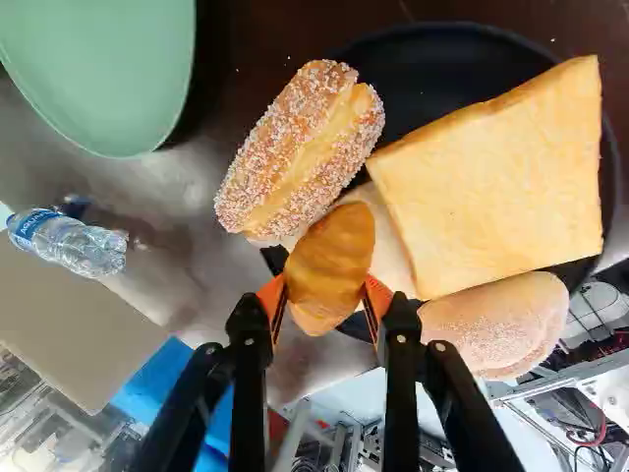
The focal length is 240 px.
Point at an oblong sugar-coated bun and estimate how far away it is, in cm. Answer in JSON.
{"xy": [300, 147], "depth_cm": 12.1}
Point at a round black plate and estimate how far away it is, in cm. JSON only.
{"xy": [423, 83], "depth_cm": 14.0}
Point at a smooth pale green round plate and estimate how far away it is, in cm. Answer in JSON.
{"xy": [109, 69], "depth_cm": 19.3}
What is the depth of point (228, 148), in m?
0.206
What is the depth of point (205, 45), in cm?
17.0
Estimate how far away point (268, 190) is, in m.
0.135
